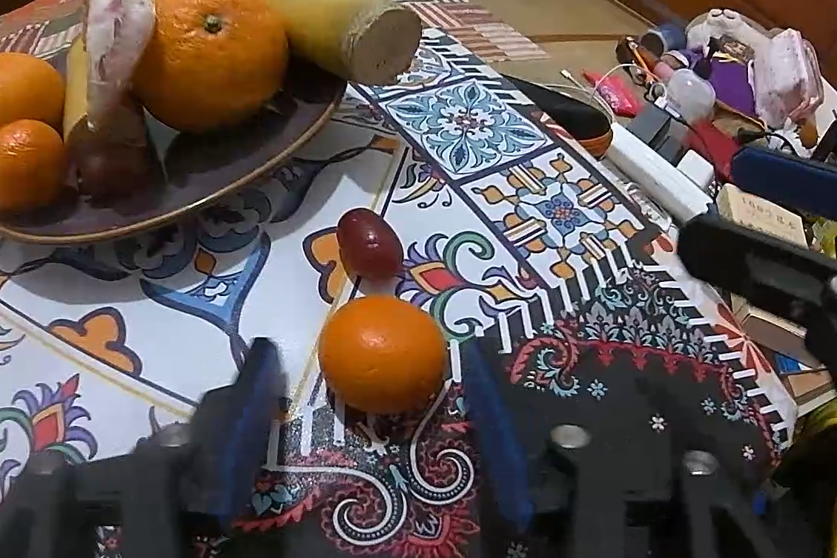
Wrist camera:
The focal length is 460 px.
> Taking horizontal pixel position as a number rising toward the right, does the large orange @ (215, 57) score higher than the dark red date?
No.
> To approach the large orange @ (215, 57) from the side away from the dark red date, do I come in from the right or left, in the camera view?
Left.
> To push the patterned cloth @ (83, 349) off the farther of the photo's left and right edges, which side of it do I poke, right or left?
Left.
